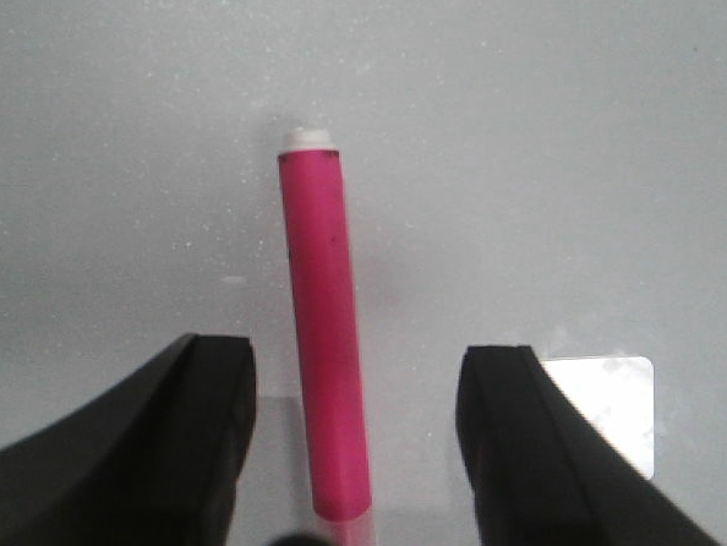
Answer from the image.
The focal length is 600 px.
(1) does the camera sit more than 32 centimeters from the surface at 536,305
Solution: nope
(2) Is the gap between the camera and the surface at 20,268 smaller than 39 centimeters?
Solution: yep
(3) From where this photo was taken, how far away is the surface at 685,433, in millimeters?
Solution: 175 millimeters
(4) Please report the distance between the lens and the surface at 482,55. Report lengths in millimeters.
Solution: 163 millimeters
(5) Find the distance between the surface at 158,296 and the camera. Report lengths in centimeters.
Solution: 16.3 centimeters
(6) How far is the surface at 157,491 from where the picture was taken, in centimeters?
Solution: 7.6 centimeters
